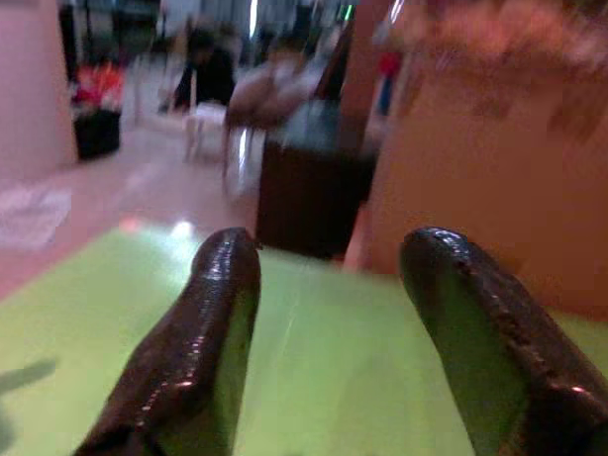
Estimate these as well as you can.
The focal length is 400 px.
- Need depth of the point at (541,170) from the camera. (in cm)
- About 41.5 centimeters.
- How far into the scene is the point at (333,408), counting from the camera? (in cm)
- About 29.6 centimeters.
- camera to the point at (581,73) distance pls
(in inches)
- About 14.6 inches.
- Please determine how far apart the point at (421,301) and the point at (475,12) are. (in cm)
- About 49.8 centimeters.
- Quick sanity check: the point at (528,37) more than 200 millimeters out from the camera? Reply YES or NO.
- YES.
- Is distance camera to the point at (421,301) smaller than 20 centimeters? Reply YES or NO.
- YES.
